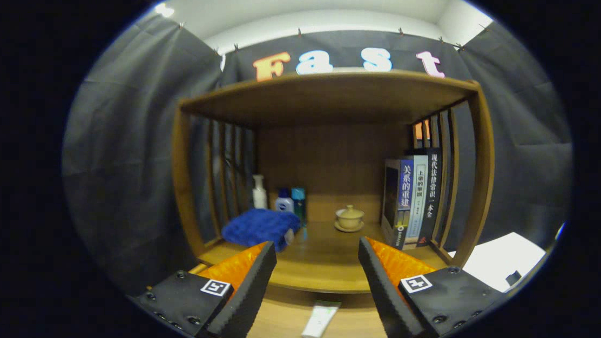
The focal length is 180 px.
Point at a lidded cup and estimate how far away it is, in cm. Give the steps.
Pixel: (350, 218)
Opposite edges: (336, 218), (363, 219)
Apparent span = √((363 - 336)² + (219 - 218)²) = 27 px
Real span ≈ 8.2 cm
Distance = focal length × real span / apparent span = 180 × 8.2 / 27 = 54.7 cm
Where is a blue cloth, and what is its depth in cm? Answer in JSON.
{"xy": [260, 228], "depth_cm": 42.3}
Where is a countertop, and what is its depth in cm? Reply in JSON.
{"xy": [324, 264], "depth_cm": 33.9}
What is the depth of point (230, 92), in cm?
27.2
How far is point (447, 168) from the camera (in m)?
0.33
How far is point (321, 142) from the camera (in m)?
0.60
